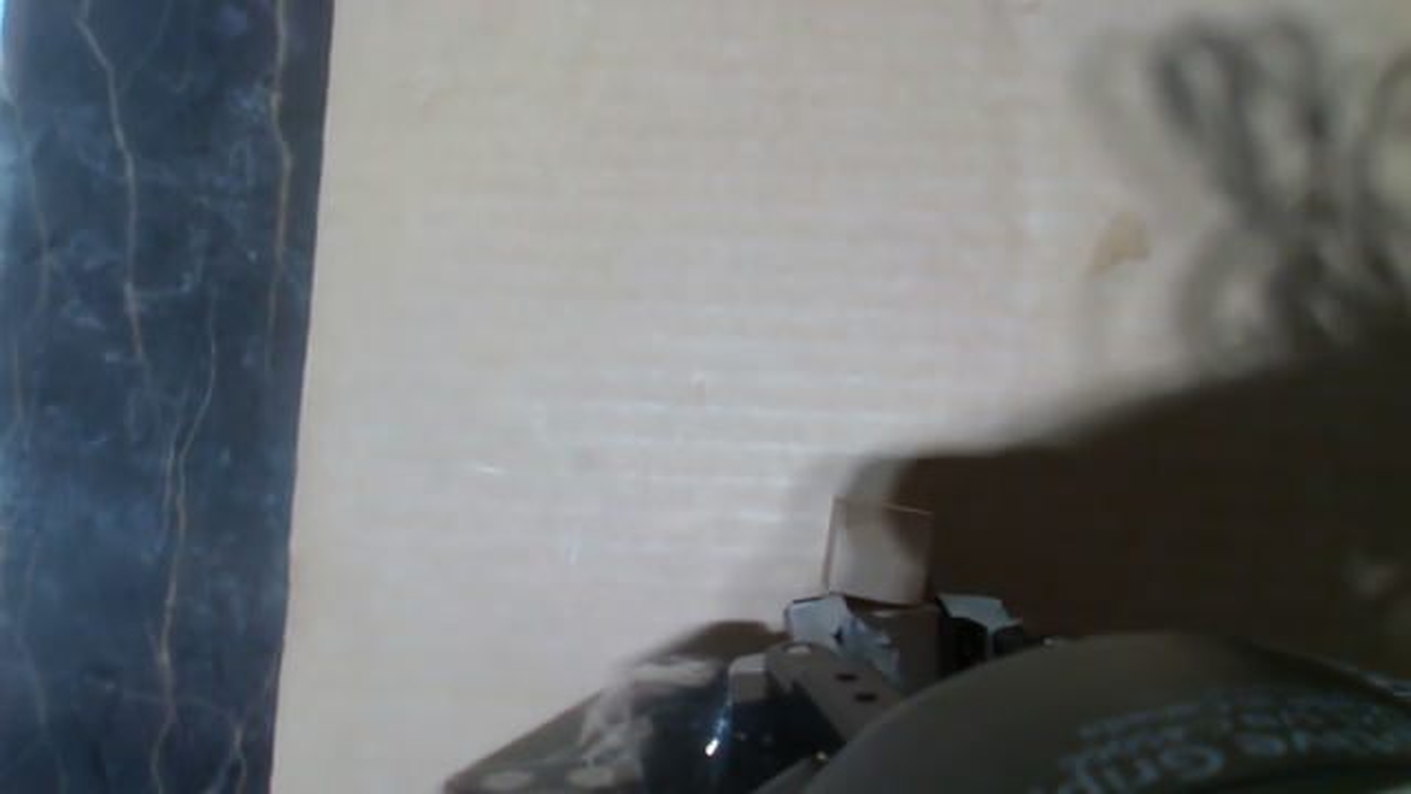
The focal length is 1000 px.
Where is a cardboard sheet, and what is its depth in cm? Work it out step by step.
Pixel: (746, 241)
Edge pixels: (307, 395), (1092, 395)
Size in the image = 1092 - 307 = 785 px
Real size ≈ 18.0 cm
Distance = focal length · real size / size in the image = 1000 · 18.0 / 785 = 22.9 cm
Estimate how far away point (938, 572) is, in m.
0.223
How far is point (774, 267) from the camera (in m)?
0.232
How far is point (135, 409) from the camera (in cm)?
23.6
